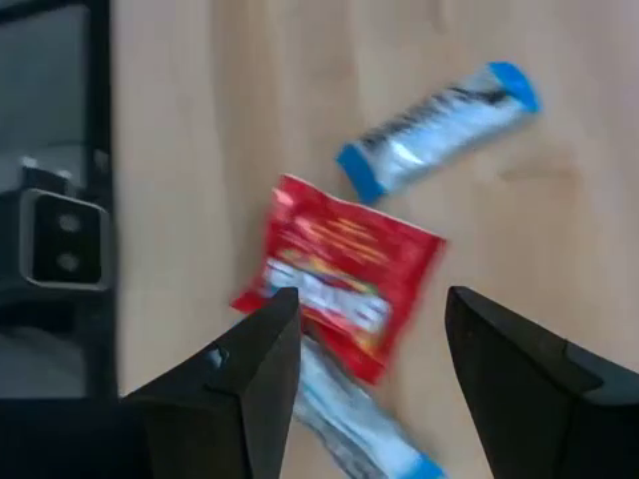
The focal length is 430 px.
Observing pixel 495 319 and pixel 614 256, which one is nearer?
pixel 495 319

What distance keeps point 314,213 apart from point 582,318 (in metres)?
0.121

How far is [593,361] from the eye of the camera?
6.6 centimetres

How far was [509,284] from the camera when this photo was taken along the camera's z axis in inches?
7.11

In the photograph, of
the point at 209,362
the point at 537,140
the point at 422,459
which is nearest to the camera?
the point at 209,362

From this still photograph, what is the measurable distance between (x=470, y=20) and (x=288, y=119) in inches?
4.00

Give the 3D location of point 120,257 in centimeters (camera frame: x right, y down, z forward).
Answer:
(-10.4, 0.9, 23.3)

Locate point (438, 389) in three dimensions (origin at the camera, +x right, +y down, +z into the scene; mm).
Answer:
(50, 63, 181)

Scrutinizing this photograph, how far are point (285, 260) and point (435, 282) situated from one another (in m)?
0.066

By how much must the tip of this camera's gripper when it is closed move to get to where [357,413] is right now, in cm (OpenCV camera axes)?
(-0.1, 5.1, 6.3)

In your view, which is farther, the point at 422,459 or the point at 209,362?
the point at 422,459

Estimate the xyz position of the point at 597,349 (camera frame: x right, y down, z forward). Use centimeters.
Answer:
(11.2, 4.4, 16.7)

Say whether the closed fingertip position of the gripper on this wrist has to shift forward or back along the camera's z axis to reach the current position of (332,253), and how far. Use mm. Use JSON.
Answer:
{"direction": "forward", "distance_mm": 81}

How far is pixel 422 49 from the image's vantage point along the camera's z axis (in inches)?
8.25

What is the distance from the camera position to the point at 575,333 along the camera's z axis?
0.559 ft

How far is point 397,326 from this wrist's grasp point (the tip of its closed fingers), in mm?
75

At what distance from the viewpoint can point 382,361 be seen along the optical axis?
0.178 meters

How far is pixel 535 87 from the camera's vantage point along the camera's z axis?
19.2 cm

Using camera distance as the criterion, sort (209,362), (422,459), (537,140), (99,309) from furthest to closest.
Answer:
1. (99,309)
2. (537,140)
3. (422,459)
4. (209,362)

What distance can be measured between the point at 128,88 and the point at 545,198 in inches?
9.03

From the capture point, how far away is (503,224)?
18.5 cm

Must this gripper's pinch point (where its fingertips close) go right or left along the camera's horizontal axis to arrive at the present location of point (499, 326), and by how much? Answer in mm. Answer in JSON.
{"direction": "right", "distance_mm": 18}

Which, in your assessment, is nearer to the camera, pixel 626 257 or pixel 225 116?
pixel 626 257

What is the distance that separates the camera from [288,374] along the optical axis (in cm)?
8.8

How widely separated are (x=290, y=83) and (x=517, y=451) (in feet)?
0.652

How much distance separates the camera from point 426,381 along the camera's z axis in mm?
182

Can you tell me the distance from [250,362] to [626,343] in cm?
16.6
